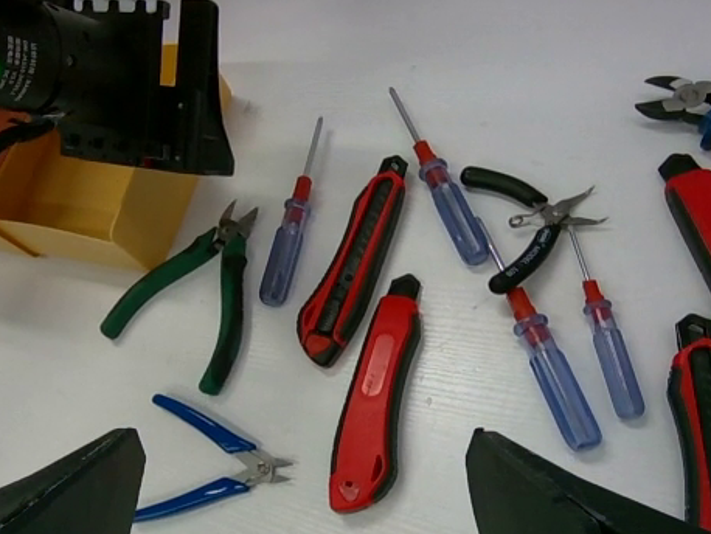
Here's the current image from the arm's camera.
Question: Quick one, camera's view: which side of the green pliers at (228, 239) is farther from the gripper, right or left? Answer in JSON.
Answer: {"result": "left"}

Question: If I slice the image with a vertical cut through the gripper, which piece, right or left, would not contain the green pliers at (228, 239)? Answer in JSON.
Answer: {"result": "right"}

